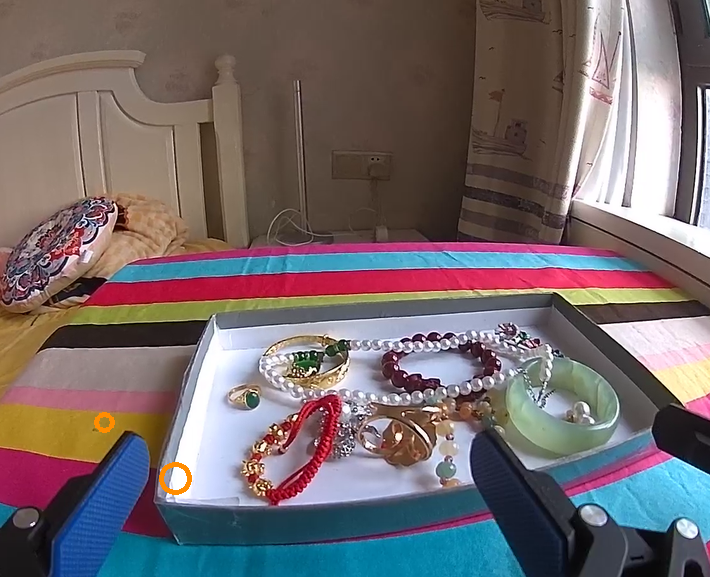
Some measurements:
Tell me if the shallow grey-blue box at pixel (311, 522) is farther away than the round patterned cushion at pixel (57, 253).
No.
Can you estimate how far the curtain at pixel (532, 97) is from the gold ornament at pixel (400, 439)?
90.9 cm.
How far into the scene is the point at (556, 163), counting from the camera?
68.8 cm.
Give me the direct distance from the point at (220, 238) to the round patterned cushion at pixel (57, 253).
53.1 cm.
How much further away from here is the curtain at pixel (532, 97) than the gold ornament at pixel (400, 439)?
60.4 cm.
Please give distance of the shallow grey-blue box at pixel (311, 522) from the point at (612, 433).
17.7 cm.
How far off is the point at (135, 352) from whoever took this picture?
28.0 cm.
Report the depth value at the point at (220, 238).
113.1 cm.
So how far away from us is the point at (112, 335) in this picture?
30.3 cm.
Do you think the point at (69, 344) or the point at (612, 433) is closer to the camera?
The point at (612, 433).
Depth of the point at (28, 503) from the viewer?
13.0 cm.
